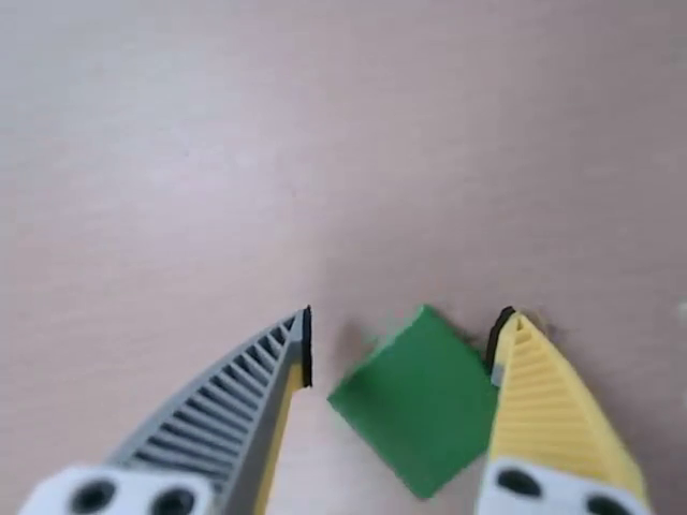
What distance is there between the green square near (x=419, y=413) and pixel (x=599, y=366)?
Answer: Roughly 5.4cm.
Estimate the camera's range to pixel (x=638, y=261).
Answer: 13.4cm, roughly.
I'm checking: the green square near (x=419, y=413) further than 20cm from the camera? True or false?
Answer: False
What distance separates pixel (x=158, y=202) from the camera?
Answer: 15.6cm or so.
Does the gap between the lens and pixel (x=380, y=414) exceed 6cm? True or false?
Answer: True
